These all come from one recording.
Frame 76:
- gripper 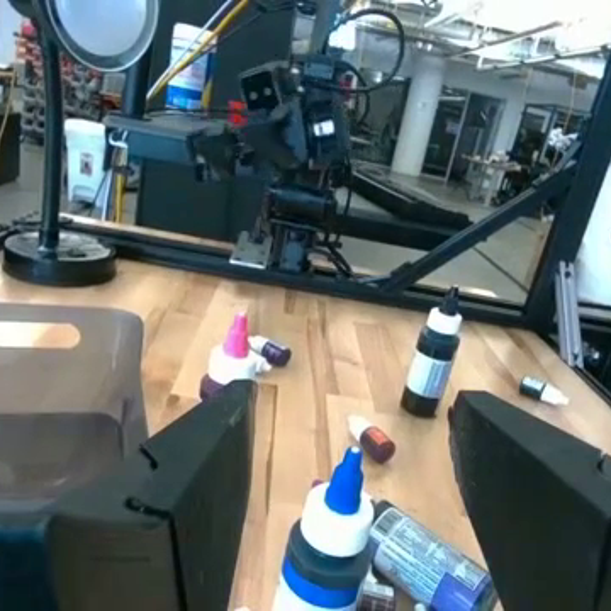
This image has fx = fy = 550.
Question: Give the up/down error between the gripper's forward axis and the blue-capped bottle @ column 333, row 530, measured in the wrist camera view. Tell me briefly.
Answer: Jog 10.0 cm down.

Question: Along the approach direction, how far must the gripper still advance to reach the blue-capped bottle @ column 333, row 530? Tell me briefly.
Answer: I'd say 7.7 cm.

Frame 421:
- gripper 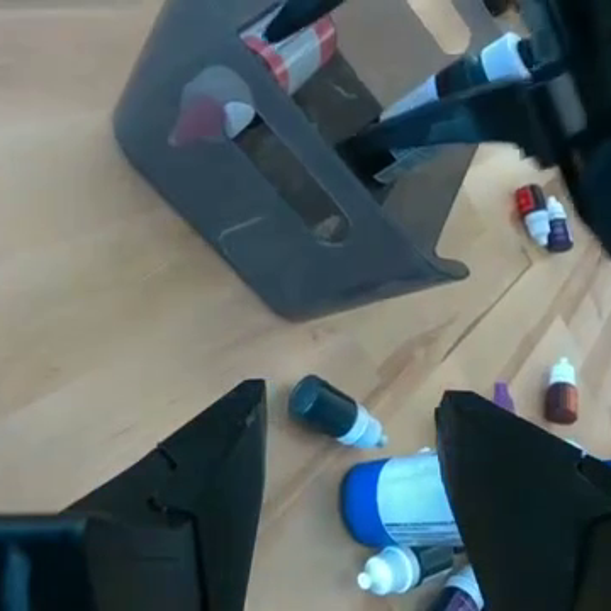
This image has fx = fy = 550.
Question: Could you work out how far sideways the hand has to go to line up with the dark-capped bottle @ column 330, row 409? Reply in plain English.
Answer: 0.1 cm to the left to line up with the dark-capped bottle @ column 330, row 409.

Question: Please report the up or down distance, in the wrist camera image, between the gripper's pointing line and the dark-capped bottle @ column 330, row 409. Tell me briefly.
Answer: It's 5.8 cm down.

